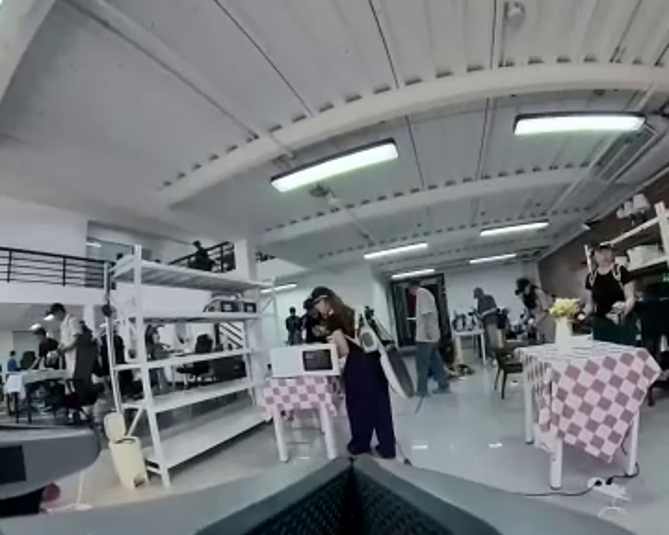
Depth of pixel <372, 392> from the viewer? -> 1968 mm
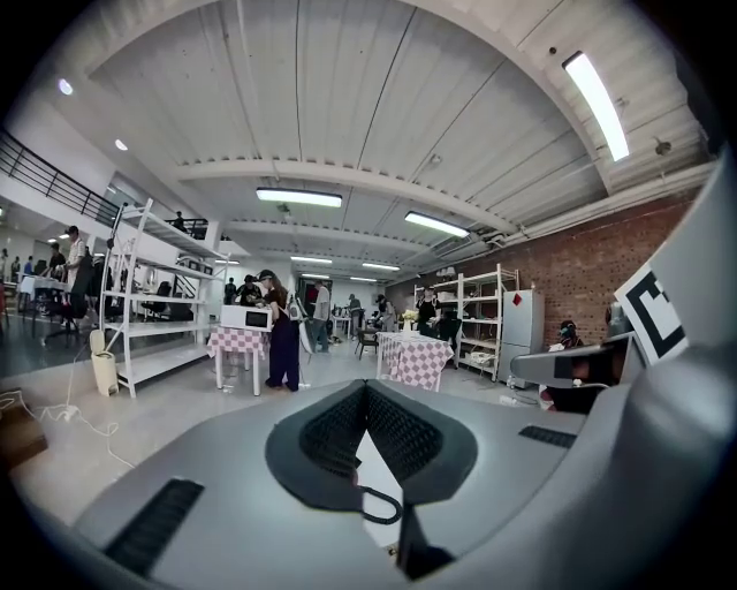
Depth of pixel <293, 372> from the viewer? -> 1943 mm
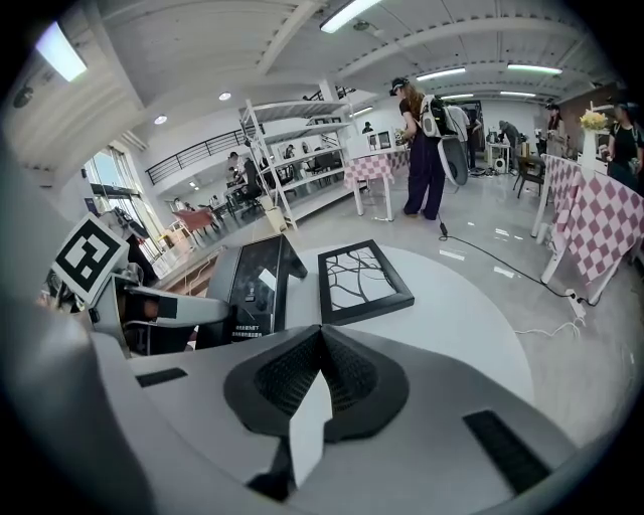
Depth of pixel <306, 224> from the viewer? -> 2402 mm
